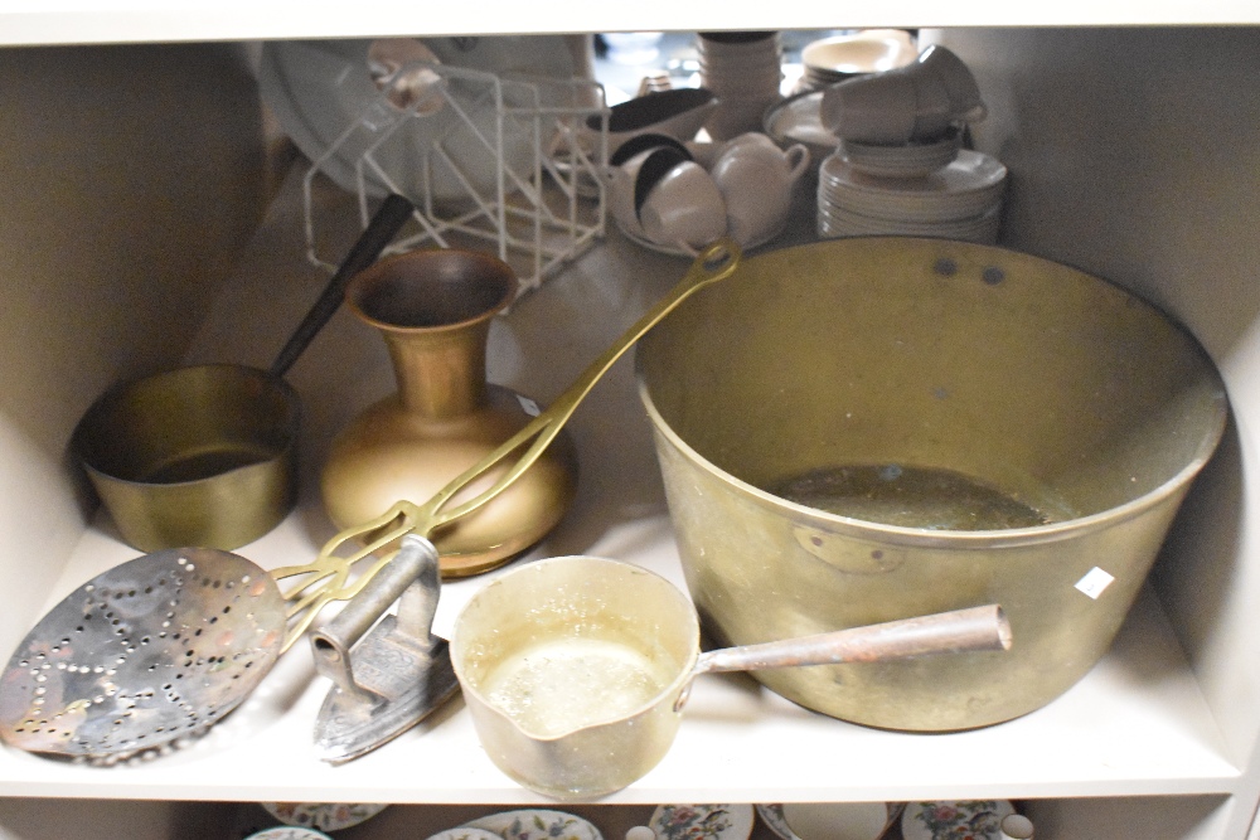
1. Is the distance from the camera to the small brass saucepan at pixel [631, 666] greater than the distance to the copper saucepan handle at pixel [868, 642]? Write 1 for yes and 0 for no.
1
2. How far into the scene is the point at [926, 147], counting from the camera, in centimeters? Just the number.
119.3
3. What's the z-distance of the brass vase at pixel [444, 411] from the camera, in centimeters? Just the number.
96.2
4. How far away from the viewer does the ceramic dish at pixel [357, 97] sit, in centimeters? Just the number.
132.3
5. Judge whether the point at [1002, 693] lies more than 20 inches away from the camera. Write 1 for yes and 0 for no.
1
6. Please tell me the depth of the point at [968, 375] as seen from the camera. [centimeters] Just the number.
106.7
